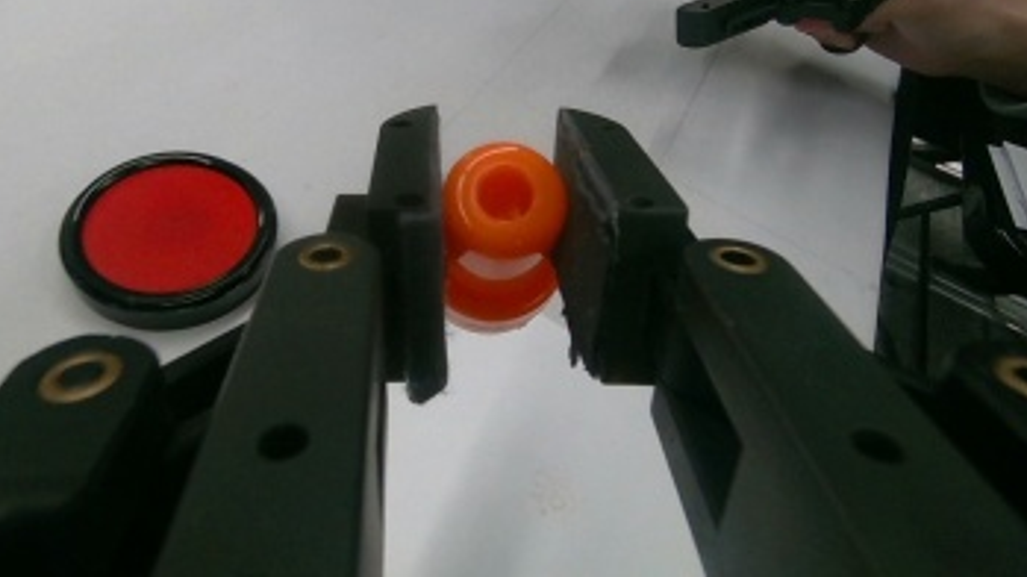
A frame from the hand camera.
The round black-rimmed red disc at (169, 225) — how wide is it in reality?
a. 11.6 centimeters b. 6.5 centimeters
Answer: b
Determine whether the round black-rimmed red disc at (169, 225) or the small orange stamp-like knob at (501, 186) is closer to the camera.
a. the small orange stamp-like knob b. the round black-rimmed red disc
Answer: a
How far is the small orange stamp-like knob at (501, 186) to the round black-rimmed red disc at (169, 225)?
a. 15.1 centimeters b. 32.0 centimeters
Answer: a
